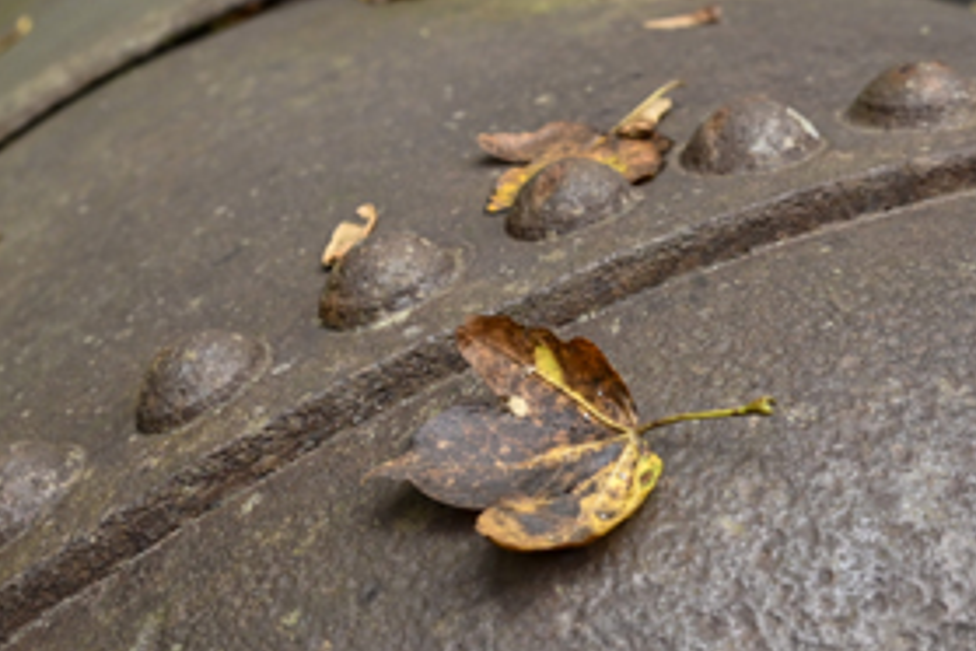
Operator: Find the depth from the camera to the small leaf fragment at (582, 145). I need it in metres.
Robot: 0.730 m
